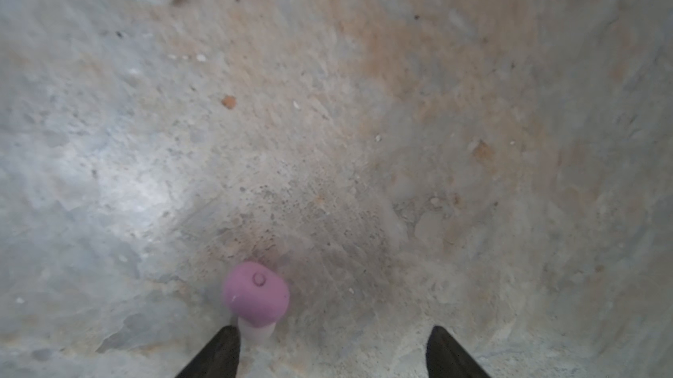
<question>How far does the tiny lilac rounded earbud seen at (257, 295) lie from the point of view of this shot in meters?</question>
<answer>Around 0.086 m</answer>
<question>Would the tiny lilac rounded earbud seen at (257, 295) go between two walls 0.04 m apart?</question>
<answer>Yes</answer>
